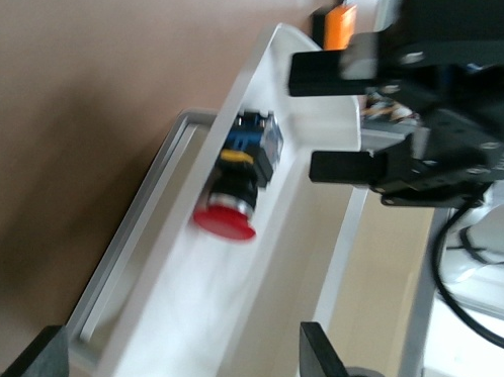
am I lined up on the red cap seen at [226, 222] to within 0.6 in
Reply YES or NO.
NO
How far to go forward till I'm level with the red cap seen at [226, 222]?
8.6 cm forward.
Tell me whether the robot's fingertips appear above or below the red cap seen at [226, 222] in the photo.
Below.
